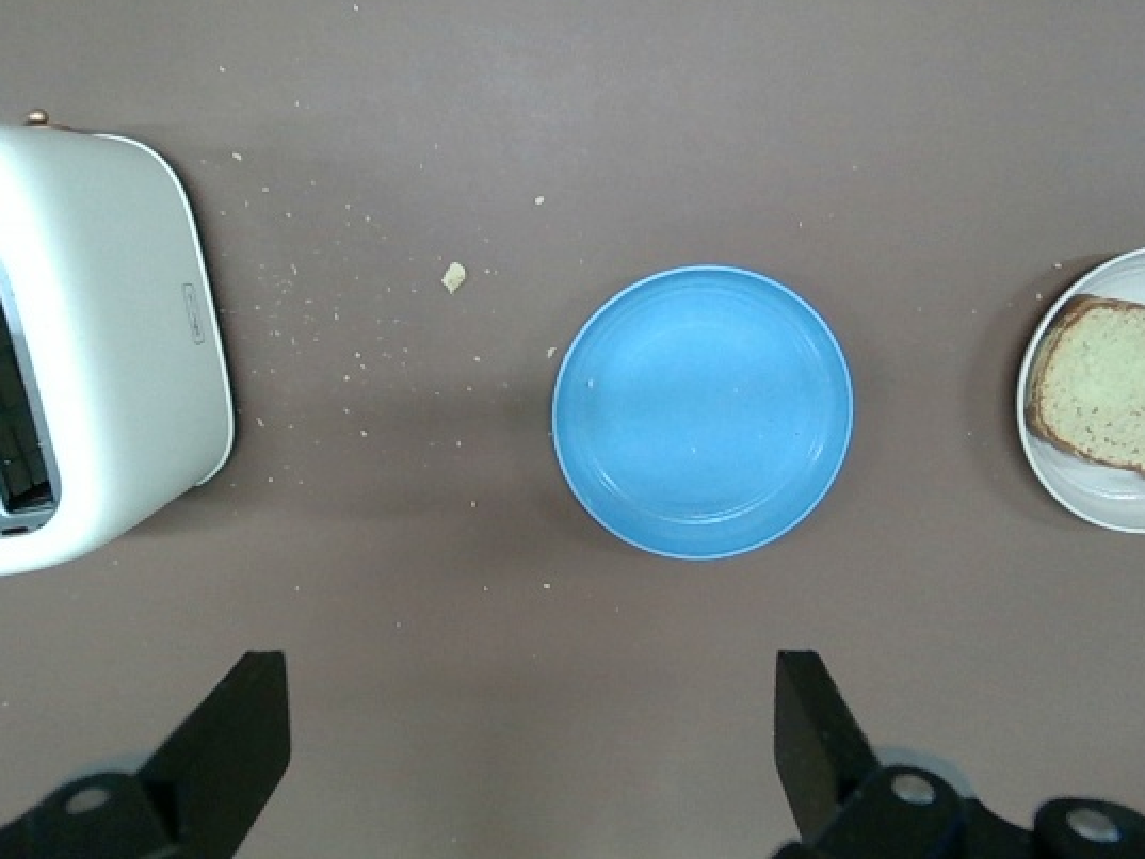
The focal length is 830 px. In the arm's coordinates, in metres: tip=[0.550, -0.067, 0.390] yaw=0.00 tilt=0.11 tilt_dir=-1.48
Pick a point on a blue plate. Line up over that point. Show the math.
Blue plate: at (702, 414)
Spot straight below the gripper: (565, 334)
Gap right in the picture: about 0.092 m
Gap up in the picture: about -0.057 m
Picture right, in the arm's axes = (cos(yaw), sin(yaw)) = (cos(0.00), sin(0.00)) = (1.000, 0.000)
Picture up, in the arm's axes = (-sin(yaw), cos(yaw)) = (0.000, 1.000)
Move = gap right * picture right + gap up * picture up = 0.092 * (1.000, 0.000) + (-0.057) * (0.000, 1.000) = (0.092, -0.057) m
Goal = tip + move = (0.550, -0.067) + (0.092, -0.057) = (0.642, -0.124) m
Length of the move = sqrt(0.092^2 + (-0.057)^2) = 0.108 m
Lined up before the move (within 0.02 m)? 0.108 >= 0.02, so no
